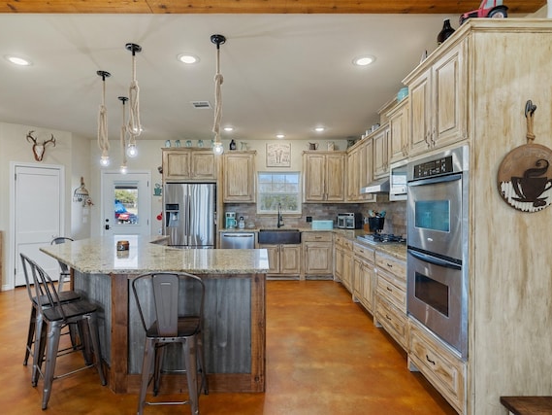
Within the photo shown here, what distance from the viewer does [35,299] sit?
7.74 ft

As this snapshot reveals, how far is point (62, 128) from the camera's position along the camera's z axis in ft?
17.5

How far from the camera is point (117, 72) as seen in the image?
3.07m

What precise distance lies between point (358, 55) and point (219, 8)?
4.31 feet

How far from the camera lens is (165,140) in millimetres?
6177

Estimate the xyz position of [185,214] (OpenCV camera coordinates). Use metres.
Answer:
(-1.58, 0.12, 5.40)

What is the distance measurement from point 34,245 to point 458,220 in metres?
6.15

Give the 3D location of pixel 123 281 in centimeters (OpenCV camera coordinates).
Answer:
(-107, 52, 217)

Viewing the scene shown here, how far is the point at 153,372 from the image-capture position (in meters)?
2.14

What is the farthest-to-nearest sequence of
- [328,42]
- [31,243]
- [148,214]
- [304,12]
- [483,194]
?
[148,214]
[31,243]
[328,42]
[304,12]
[483,194]

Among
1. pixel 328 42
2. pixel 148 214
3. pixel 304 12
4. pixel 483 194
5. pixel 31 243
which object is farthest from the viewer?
pixel 148 214

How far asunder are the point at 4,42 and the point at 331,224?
15.9 ft

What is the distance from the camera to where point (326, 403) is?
2141 millimetres

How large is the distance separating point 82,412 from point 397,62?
12.1 feet

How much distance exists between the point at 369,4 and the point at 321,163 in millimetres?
3810

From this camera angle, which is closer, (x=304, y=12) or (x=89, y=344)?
(x=304, y=12)

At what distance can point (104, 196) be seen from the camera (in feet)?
20.2

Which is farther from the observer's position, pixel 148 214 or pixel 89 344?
pixel 148 214

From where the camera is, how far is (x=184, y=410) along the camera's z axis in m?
2.05

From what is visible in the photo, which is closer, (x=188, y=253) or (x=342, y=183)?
(x=188, y=253)

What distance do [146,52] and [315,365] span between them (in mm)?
3041

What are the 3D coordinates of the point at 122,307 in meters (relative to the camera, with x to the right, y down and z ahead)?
(-1.09, 0.71, 2.19)

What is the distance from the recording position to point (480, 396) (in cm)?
177
